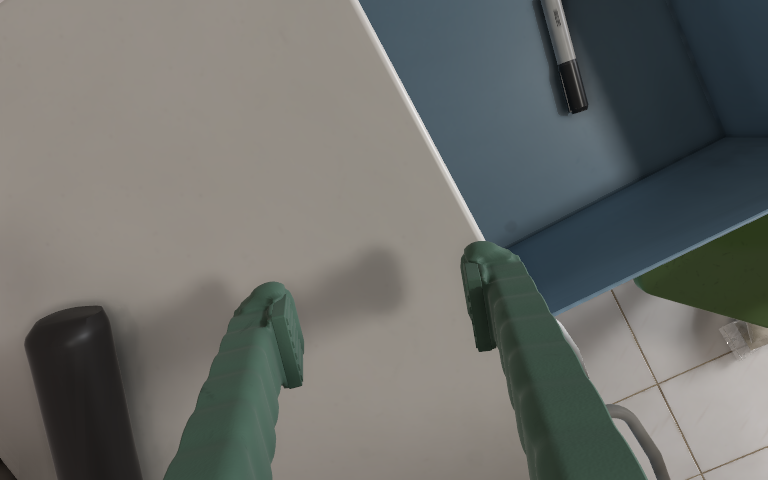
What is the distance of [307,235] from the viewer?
30.9 cm

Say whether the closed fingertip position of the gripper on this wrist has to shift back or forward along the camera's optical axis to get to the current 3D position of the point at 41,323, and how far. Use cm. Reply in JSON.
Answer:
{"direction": "forward", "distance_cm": 6.7}

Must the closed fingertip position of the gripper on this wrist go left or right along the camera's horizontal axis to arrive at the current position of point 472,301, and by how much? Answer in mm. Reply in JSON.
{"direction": "right", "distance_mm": 37}

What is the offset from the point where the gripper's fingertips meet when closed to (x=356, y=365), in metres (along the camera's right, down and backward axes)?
(-0.017, 0.054, -0.095)

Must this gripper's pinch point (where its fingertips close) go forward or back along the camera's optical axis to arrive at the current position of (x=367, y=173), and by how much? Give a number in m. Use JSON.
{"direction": "forward", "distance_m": 0.067}

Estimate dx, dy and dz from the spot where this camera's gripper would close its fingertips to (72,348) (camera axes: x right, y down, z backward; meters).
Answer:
(-0.185, 0.034, -0.057)

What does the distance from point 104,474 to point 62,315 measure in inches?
4.14

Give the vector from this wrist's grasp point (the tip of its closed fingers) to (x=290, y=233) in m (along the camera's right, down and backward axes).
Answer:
(-0.059, -0.035, -0.077)

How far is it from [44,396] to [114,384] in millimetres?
37

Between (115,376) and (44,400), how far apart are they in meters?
0.039

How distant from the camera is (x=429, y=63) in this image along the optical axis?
1.574ft

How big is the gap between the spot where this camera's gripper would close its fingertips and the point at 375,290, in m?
0.083

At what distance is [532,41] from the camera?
47.1cm

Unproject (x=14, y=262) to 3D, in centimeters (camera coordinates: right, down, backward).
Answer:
(-24.8, 1.5, -32.3)

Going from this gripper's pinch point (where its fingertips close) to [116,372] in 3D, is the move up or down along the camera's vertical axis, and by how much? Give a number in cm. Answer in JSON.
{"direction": "down", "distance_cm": 5.6}

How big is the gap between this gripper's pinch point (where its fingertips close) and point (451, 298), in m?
0.093

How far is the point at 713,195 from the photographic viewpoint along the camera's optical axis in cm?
37.4

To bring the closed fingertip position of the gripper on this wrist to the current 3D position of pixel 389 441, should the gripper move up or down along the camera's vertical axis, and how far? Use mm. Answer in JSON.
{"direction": "down", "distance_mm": 110}

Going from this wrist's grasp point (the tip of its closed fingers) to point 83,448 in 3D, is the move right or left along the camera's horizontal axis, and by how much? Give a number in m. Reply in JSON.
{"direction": "left", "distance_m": 0.186}

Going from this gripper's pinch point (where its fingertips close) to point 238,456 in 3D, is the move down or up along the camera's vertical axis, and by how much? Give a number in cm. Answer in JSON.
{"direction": "down", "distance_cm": 1.9}
